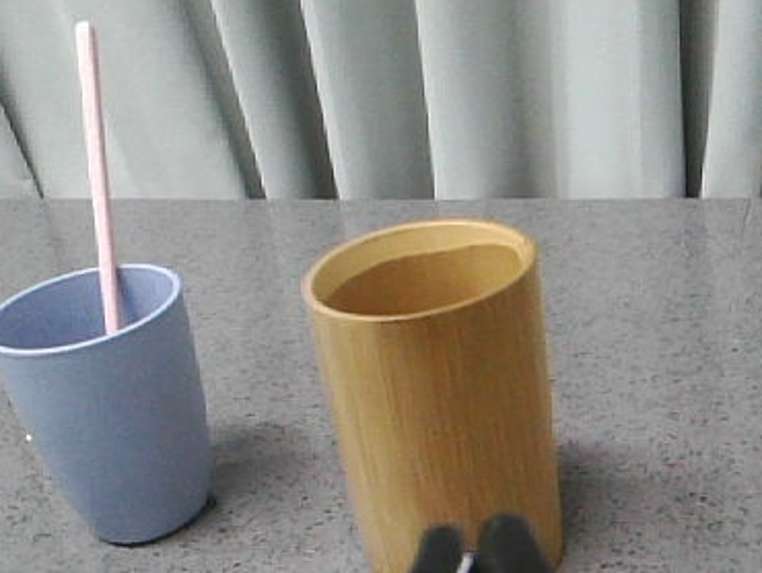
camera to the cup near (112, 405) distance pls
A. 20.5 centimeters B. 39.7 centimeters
B
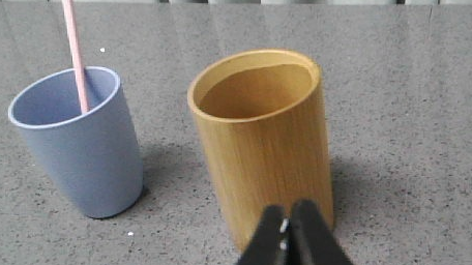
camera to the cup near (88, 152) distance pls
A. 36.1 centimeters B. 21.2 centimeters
A
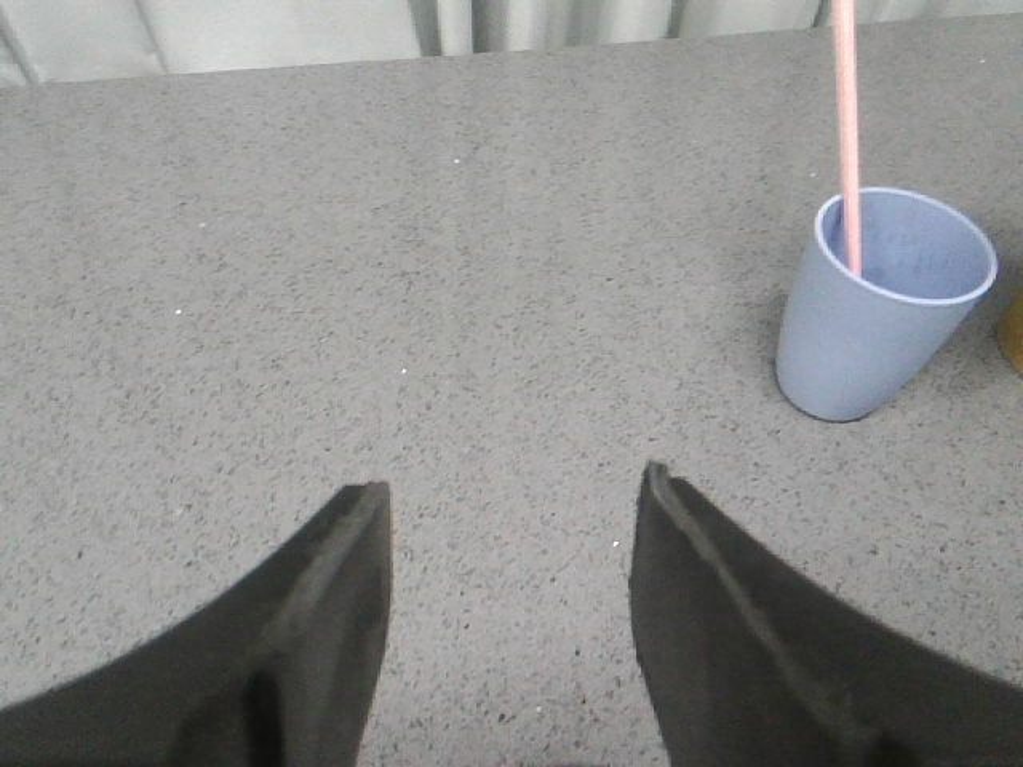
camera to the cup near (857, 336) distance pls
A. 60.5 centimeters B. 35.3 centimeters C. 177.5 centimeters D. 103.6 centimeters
B
